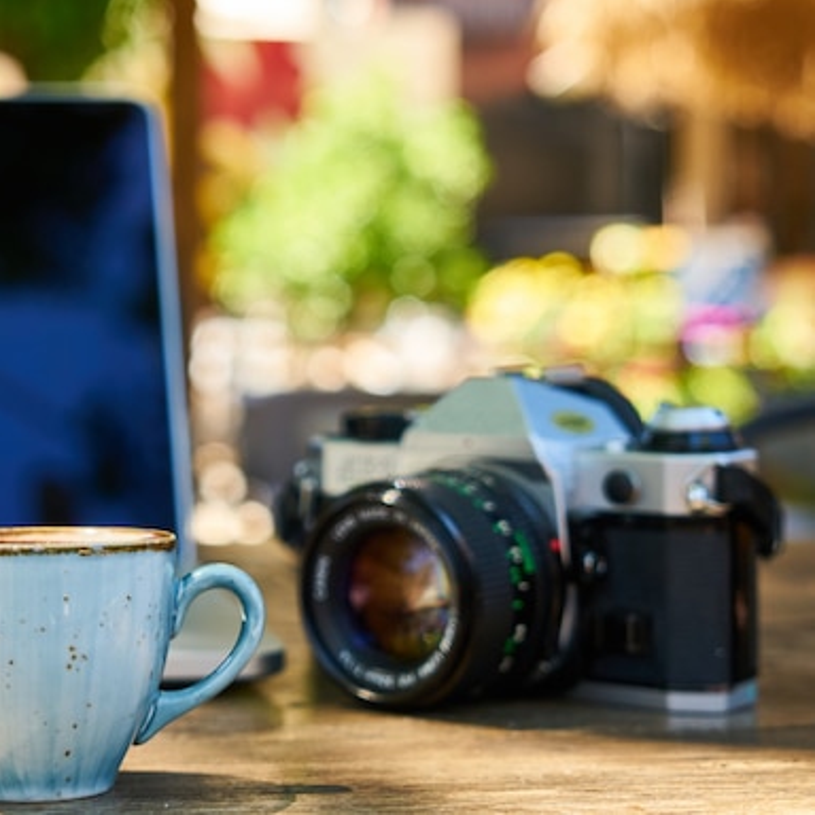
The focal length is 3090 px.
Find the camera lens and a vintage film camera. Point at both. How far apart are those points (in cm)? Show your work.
Camera lens: at (436, 586), depth ≈ 87.8 cm
Vintage film camera: at (531, 550), depth ≈ 87.8 cm
Offset across the image ≈ 2.9 cm
Depth offset = 87.8 - 87.8 = 0.0 cm
Straight-line distance = √(offset across the image² + depth offset²) = √(2.9² + 0.0²) = 2.9 cm
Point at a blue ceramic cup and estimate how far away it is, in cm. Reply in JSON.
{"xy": [45, 650], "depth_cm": 73.5}
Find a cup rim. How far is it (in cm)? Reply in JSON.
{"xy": [30, 540], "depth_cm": 76.4}
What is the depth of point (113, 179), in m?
1.026
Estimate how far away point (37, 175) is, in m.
1.028
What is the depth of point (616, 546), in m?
0.904
